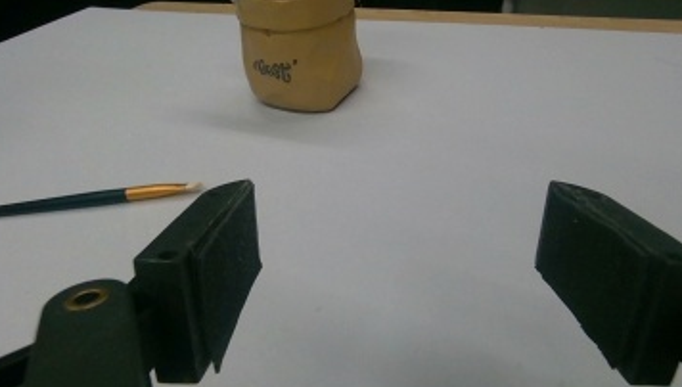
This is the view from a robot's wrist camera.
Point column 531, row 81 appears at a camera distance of 287 millimetres.
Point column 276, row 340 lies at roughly 163 millimetres from the camera.
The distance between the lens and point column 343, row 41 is 272 millimetres.
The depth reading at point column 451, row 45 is 354 millimetres.
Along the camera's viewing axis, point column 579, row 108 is 254 millimetres out.
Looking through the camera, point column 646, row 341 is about 68 millimetres away.
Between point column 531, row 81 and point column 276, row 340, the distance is 244 millimetres.
